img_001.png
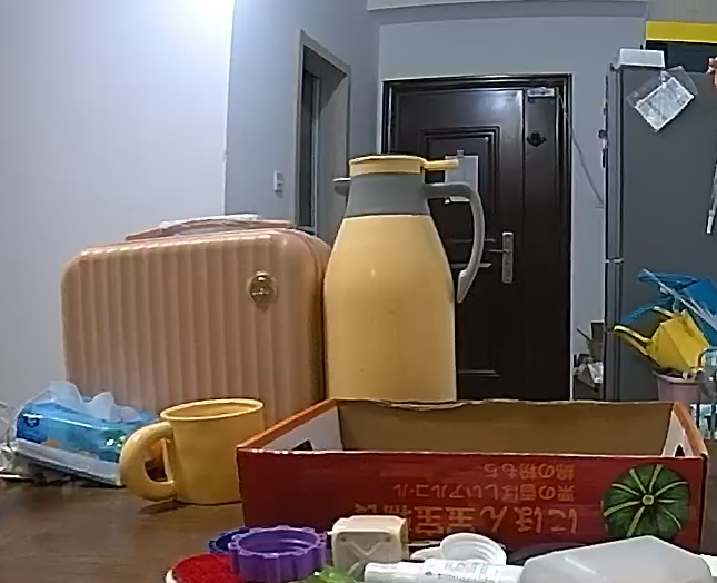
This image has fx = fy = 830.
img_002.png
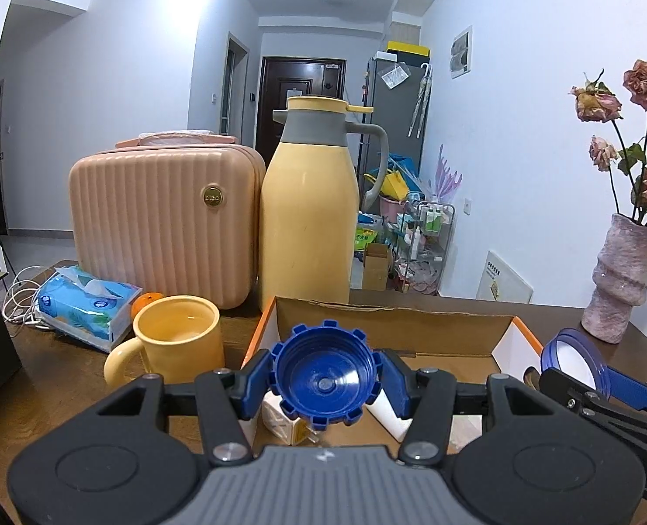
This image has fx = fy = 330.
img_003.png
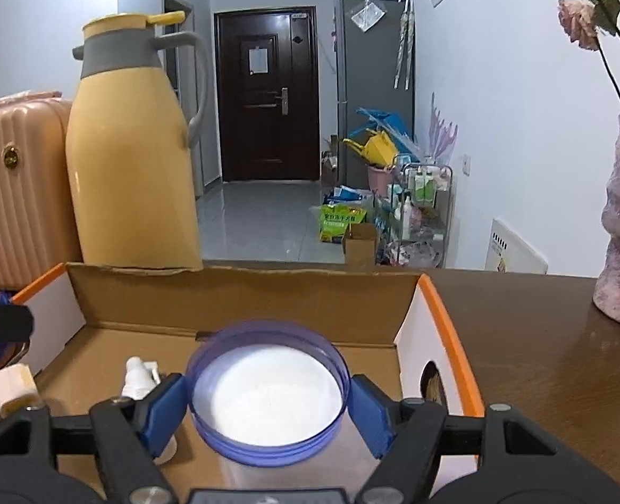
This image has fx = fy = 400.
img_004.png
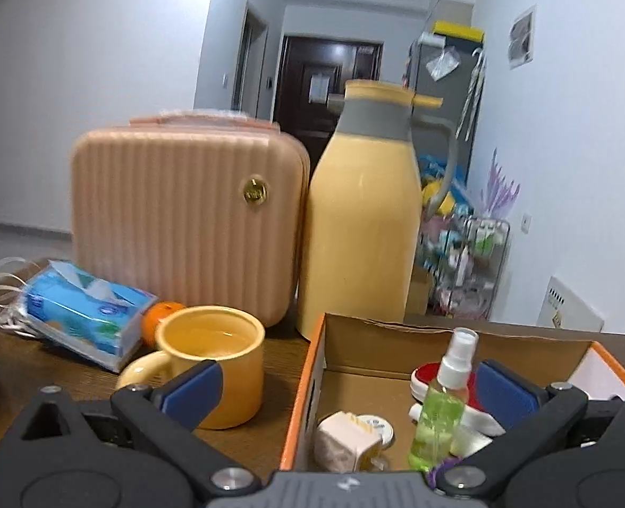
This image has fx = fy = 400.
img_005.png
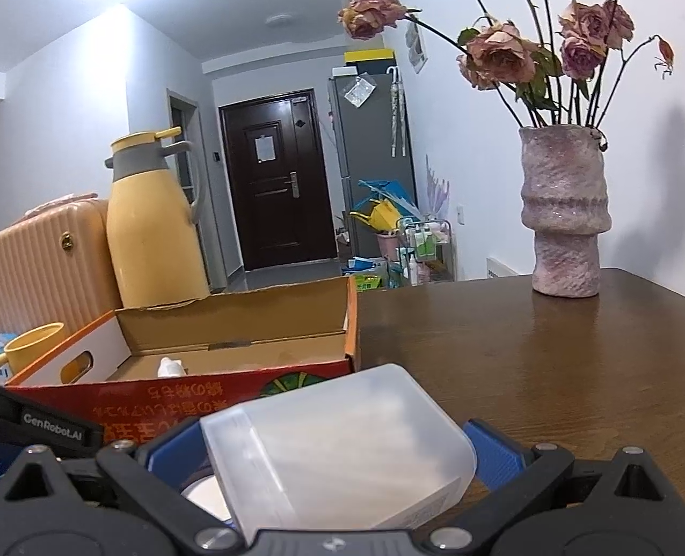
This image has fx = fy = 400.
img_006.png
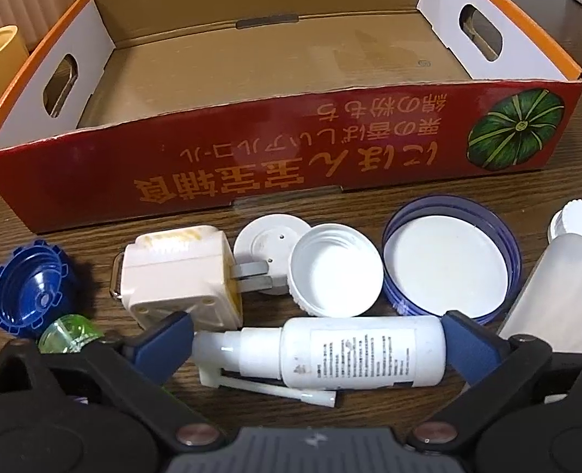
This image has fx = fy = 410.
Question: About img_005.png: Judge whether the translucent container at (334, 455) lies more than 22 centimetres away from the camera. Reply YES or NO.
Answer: NO

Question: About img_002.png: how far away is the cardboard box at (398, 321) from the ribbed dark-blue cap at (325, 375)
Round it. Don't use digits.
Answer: twenty-seven centimetres

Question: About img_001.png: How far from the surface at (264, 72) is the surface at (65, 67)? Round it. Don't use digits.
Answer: eighty-eight centimetres

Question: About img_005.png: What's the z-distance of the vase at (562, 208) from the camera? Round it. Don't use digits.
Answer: forty-seven centimetres

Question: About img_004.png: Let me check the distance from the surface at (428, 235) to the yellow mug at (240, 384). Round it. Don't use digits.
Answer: two hundred fifty-three centimetres

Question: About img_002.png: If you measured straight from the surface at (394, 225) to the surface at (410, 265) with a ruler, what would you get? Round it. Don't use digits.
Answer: forty-nine centimetres

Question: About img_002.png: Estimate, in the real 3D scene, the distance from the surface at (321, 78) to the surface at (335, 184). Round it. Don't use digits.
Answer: four hundred forty-five centimetres

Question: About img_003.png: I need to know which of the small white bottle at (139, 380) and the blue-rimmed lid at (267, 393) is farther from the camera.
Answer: the small white bottle

